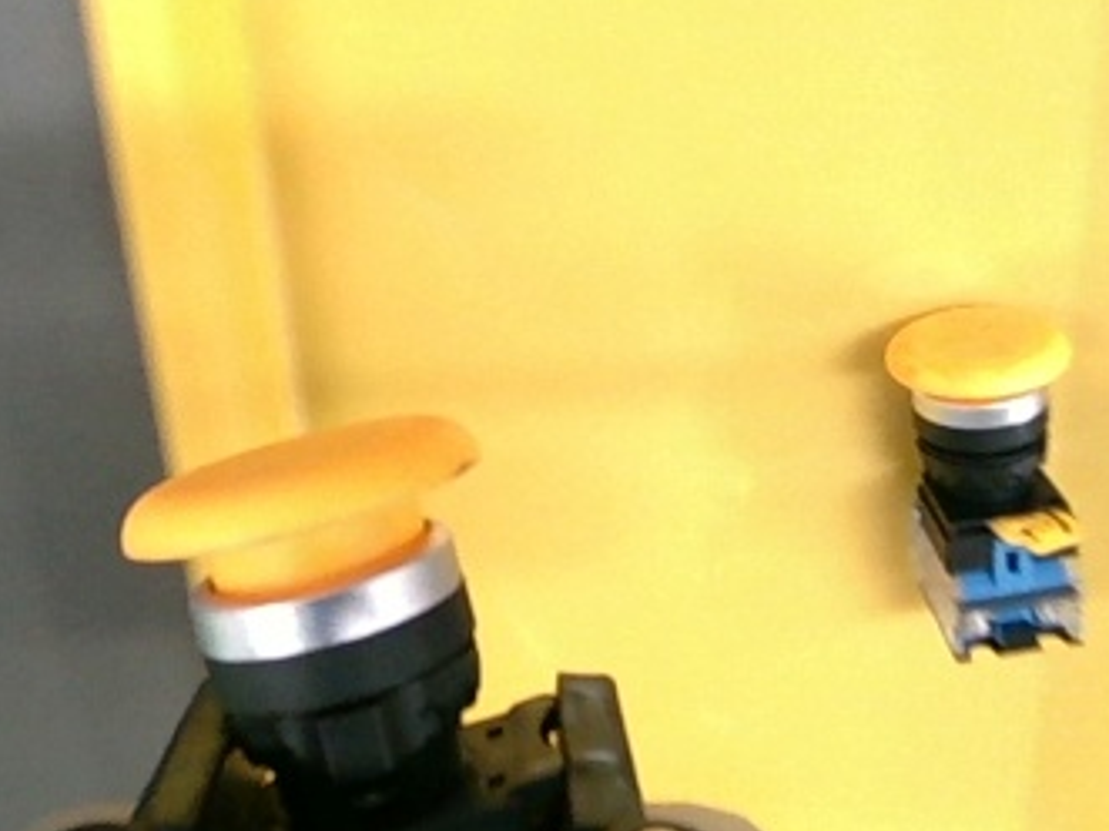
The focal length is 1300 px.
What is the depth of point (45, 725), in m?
0.364
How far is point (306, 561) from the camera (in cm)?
13.8
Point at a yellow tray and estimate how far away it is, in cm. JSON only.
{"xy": [557, 105], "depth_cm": 29.3}
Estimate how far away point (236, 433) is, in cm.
30.0
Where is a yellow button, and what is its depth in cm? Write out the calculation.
Pixel: (289, 521)
Edge pixels: (131, 558), (453, 477)
Span in the image = √((453 − 131)² + (558 − 477)²) = 332 px
Real span ≈ 3.7 cm
Distance = focal length × real span ÷ span in the image = 1300 × 3.7 ÷ 332 = 14.5 cm
